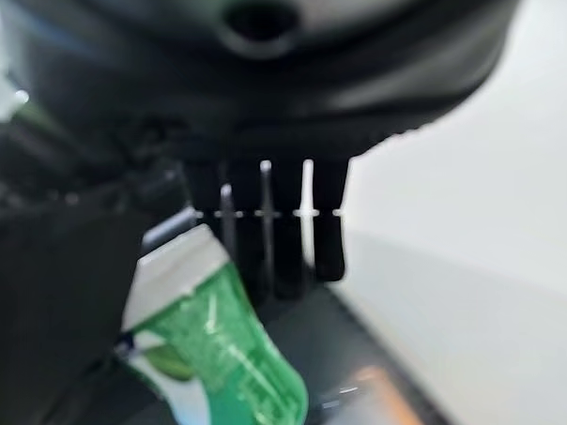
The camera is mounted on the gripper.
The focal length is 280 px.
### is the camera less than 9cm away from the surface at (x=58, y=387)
Yes

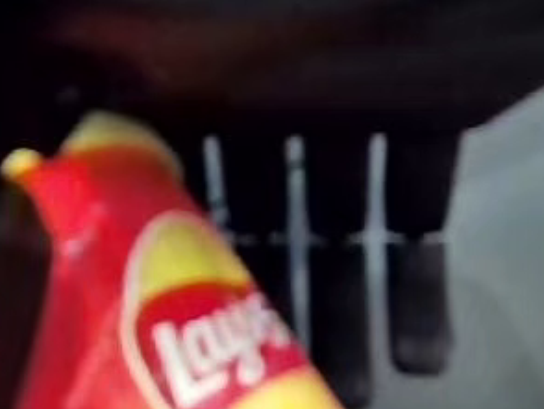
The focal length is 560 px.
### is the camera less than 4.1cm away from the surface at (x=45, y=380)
No

